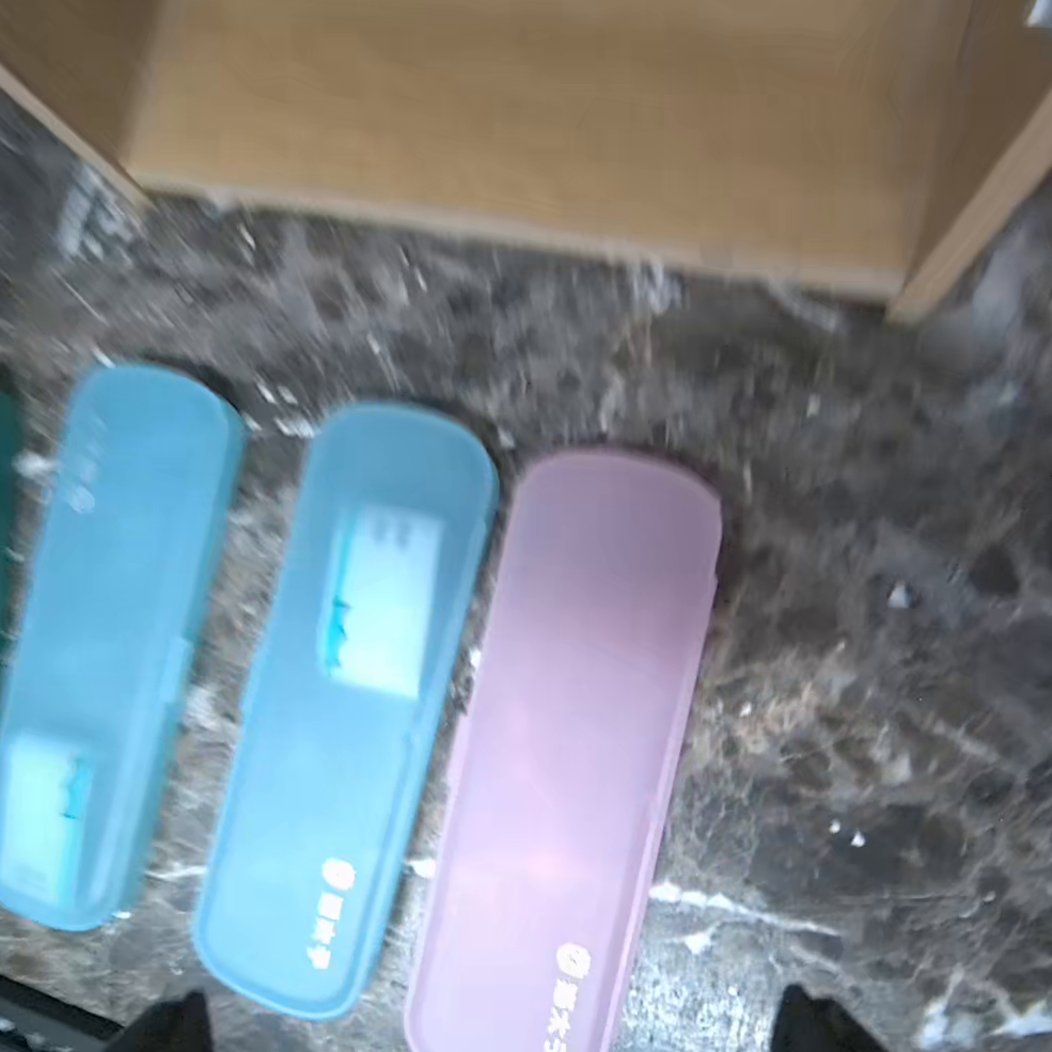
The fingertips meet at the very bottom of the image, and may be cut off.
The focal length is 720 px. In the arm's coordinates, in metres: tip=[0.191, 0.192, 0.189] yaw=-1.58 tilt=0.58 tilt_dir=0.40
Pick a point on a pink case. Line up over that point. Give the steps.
Pink case: pixel (561, 779)
Where the gripper would land: (608, 789)
Error right in the image ≈ -0.017 m
Error up in the image ≈ 0.003 m
Image right, in the arm's axes = (cos(yaw), sin(yaw)) = (cos(-1.58), sin(-1.58)) = (-0.009, -1.000)
Image up, in the arm's axes = (-sin(yaw), cos(yaw)) = (1.000, -0.009)
Move = error right × image right + error up × image up = -0.017 × (-0.009, -1.000) + 0.003 × (1.000, -0.009) = (0.003, 0.017) m
New position = tip + move = (0.191, 0.192) + (0.003, 0.017) = (0.194, 0.209) m
Length of the move = √(0.003² + 0.017²) = 0.017 m
Lined up to begin with (within 0.02 m)? 0.017 < 0.02, so yes
